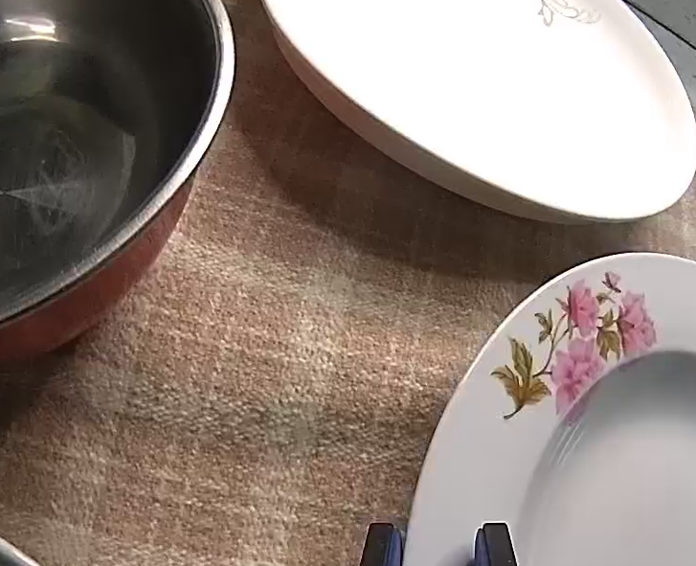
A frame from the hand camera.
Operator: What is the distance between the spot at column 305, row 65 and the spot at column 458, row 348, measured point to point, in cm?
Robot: 9.2
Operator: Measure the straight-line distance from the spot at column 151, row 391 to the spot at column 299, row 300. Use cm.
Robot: 4.7
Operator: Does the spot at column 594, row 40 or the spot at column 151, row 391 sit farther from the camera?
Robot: spot at column 594, row 40
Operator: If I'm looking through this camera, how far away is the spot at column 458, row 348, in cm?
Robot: 16.9
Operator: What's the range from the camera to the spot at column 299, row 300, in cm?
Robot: 16.3
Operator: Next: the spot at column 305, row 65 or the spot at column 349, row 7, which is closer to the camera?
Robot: spot at column 305, row 65
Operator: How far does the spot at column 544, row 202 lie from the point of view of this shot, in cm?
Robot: 15.7
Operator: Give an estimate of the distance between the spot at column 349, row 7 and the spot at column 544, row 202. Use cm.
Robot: 11.8
